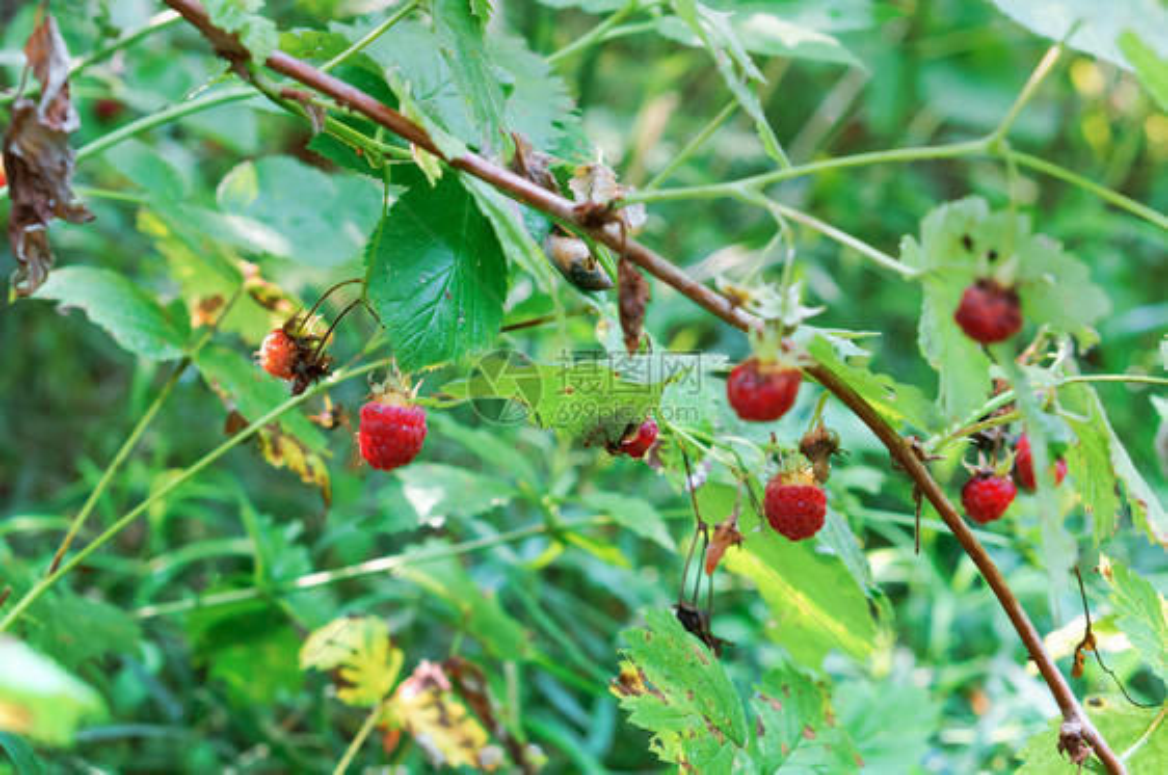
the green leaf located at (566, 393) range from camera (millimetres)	340
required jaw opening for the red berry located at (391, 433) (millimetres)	15
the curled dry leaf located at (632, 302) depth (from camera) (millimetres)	296
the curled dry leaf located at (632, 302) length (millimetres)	19
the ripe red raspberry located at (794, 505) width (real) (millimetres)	14
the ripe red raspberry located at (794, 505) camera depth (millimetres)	340
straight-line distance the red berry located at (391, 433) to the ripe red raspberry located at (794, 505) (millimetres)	97
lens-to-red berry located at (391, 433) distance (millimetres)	348
